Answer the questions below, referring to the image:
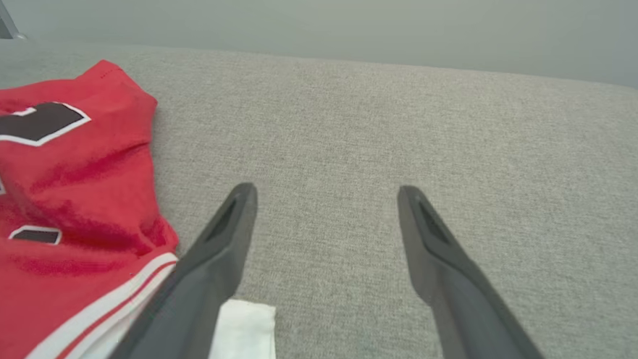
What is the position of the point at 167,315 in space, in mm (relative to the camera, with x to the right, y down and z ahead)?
(-28, 25, 66)

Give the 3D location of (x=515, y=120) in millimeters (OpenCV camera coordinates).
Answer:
(156, -47, 281)

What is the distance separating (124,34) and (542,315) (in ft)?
2.45

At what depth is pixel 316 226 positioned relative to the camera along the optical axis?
20.0 cm

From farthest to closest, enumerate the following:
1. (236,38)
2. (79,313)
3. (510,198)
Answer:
(236,38)
(510,198)
(79,313)

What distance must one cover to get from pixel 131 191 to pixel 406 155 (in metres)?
0.17

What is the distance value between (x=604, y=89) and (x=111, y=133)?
43.3 centimetres

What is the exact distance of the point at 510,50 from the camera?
51.8 centimetres

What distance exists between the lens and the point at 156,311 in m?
0.07

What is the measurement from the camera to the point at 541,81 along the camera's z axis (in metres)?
0.35

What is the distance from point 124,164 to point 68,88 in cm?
9.8

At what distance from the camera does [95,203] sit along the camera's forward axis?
17.2 cm

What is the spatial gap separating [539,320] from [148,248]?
186mm

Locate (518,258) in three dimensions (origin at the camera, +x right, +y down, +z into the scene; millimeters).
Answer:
(105, 42, 189)

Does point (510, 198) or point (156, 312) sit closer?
point (156, 312)

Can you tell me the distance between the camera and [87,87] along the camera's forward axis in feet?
0.81

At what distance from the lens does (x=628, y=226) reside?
20.7 cm

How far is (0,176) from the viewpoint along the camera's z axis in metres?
0.17

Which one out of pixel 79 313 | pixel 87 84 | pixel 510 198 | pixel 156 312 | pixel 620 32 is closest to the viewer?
pixel 156 312

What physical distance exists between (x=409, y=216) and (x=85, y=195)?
0.523 ft

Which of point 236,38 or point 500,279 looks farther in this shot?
point 236,38

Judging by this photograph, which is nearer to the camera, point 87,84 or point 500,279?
point 500,279

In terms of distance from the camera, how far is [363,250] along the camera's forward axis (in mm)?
190
